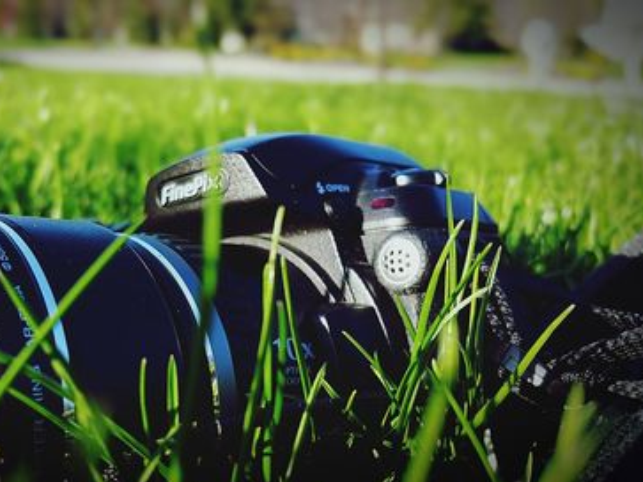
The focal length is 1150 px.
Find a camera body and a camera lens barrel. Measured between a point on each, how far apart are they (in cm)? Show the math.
Camera body: pixel (332, 231), depth ≈ 27.8 cm
Camera lens barrel: pixel (85, 330), depth ≈ 23.9 cm
Gap in the image plane ≈ 5.9 cm
Depth gap = 27.8 - 23.9 = 3.9 cm
Straight-line distance = √(gap in the image plane² + depth gap²) = √(5.9² + 3.9²) = 7.1 cm
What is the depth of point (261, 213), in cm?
28.2
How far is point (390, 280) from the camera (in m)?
0.270
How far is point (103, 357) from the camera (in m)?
0.239
